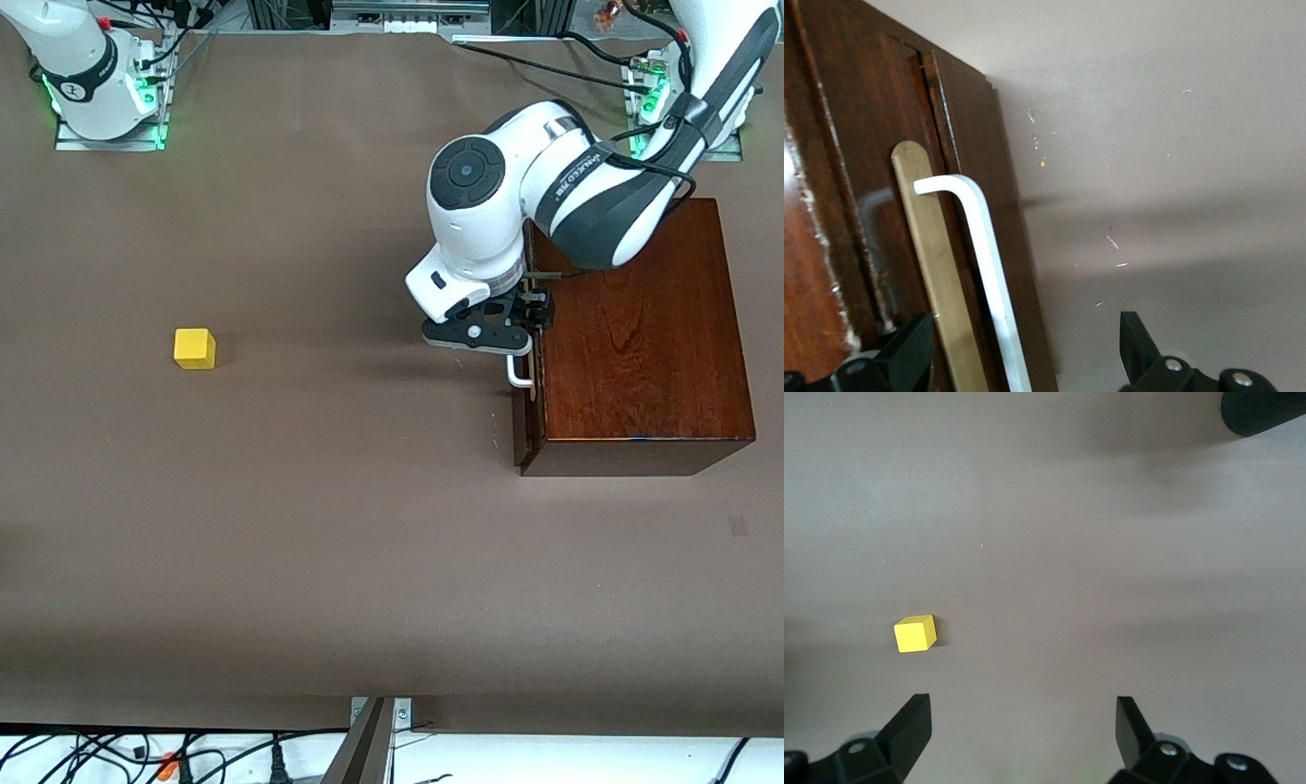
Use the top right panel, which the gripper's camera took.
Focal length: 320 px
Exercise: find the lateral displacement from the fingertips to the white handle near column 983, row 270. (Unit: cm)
left by 2.2 cm
